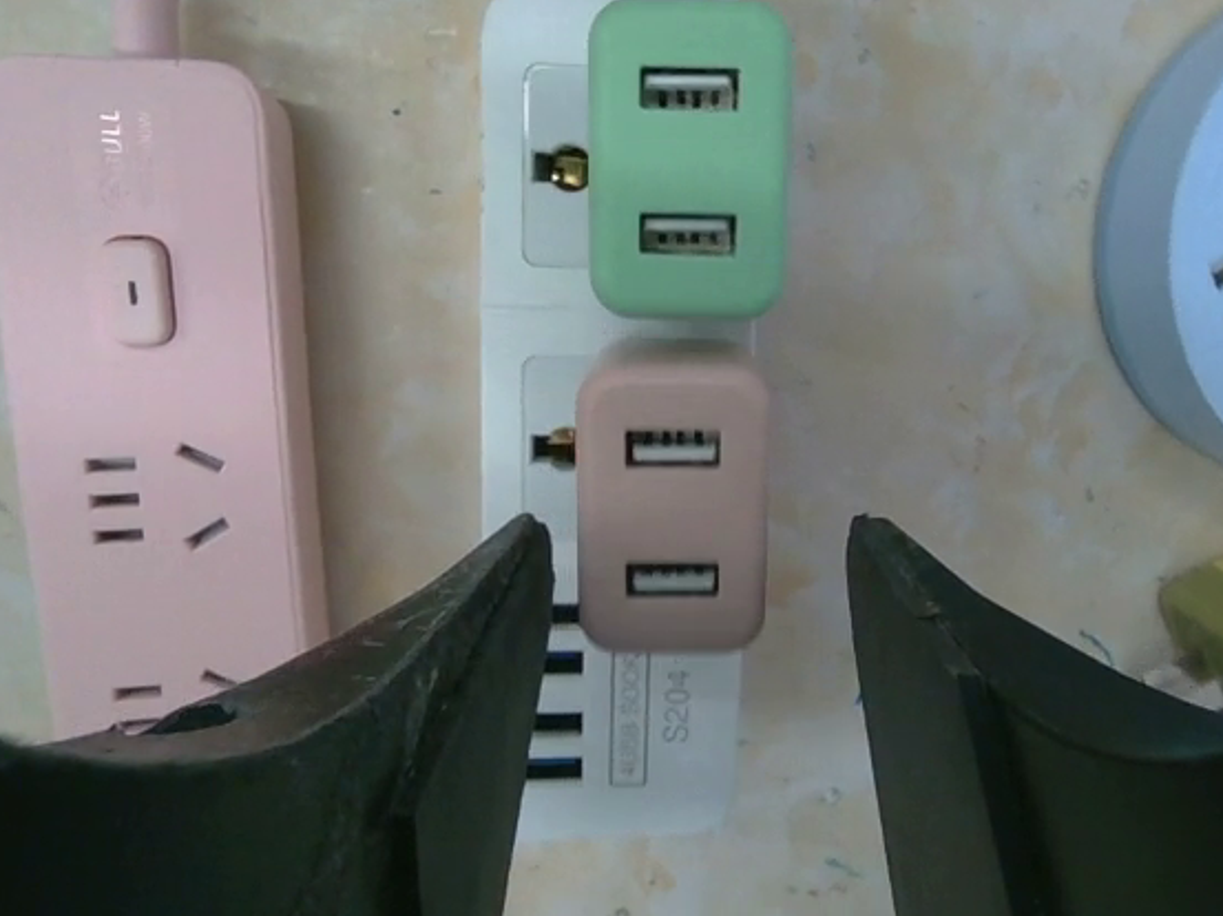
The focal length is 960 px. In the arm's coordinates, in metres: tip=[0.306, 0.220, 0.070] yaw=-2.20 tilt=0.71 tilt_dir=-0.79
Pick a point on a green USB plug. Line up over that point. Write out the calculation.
Green USB plug: at (686, 56)
Spot straight below the gripper: (705, 543)
Offset right in the image ~ -0.004 m
Offset up in the image ~ 0.069 m
Image right, in the arm's axes = (cos(yaw), sin(yaw)) = (cos(-2.20), sin(-2.20)) = (-0.589, -0.808)
Image up, in the arm's axes = (-sin(yaw), cos(yaw)) = (0.808, -0.589)
Move = offset right * image right + offset up * image up = -0.004 * (-0.589, -0.808) + 0.069 * (0.808, -0.589) = (0.058, -0.037) m
New position = tip + move = (0.306, 0.220) + (0.058, -0.037) = (0.364, 0.183) m
Length of the move = sqrt(0.058**2 + (-0.037)**2) = 0.069 m
Already lined up (within 0.02 m)? 0.069 >= 0.02, so no
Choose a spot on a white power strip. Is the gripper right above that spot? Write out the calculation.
White power strip: at (635, 724)
Spot straight below the gripper: (705, 543)
Offset right in the image ~ -0.009 m
Offset up in the image ~ -0.045 m
Image right, in the arm's axes = (cos(yaw), sin(yaw)) = (cos(-2.20), sin(-2.20)) = (-0.589, -0.808)
Image up, in the arm's axes = (-sin(yaw), cos(yaw)) = (0.808, -0.589)
Move = offset right * image right + offset up * image up = -0.009 * (-0.589, -0.808) + (-0.045) * (0.808, -0.589) = (-0.031, 0.034) m
New position = tip + move = (0.306, 0.220) + (-0.031, 0.034) = (0.275, 0.254) m
Length of the move = sqrt((-0.031)**2 + 0.034**2) = 0.046 m
Lined up (within 0.02 m)? 0.046 >= 0.02, so no
